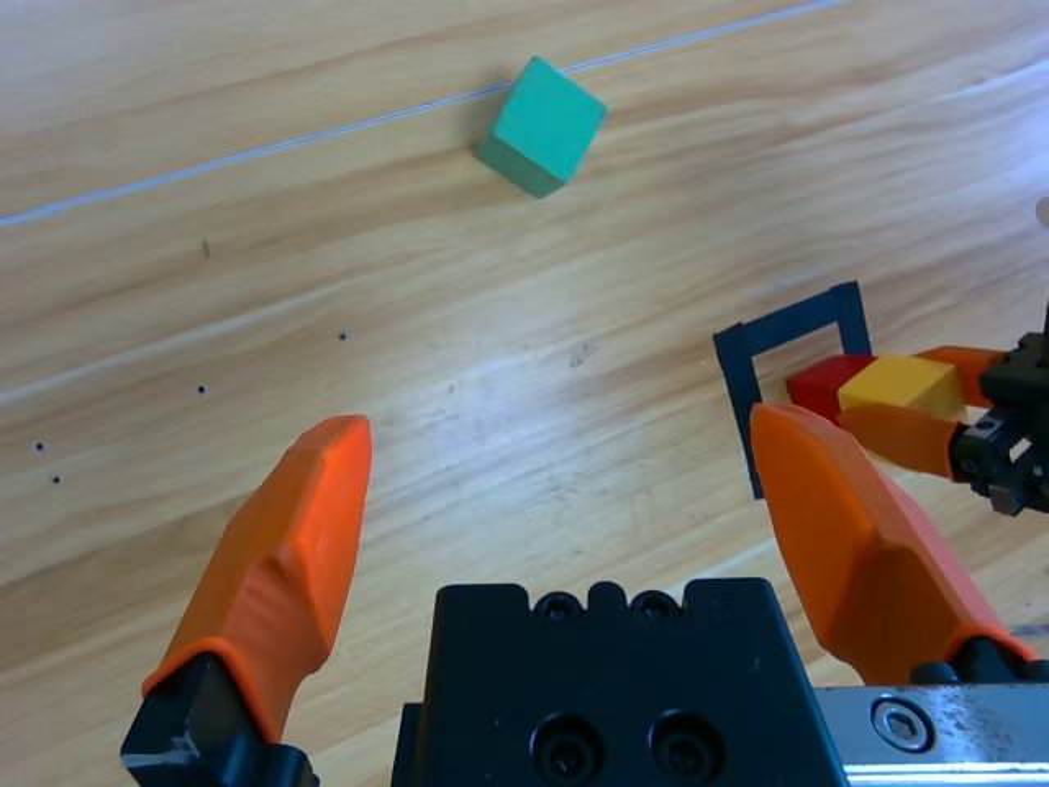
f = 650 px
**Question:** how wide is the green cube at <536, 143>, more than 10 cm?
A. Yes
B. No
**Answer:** B. No

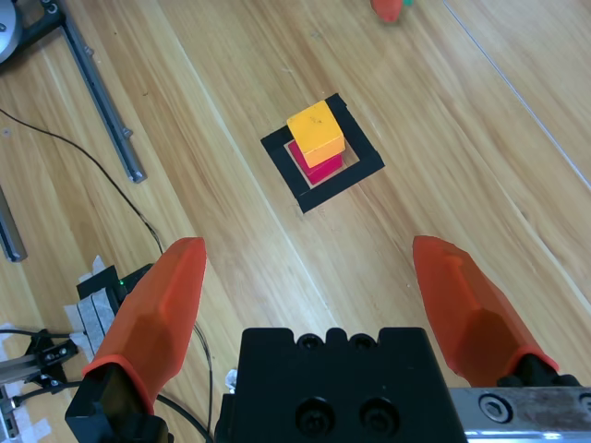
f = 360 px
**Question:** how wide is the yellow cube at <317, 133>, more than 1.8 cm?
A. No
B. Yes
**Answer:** B. Yes

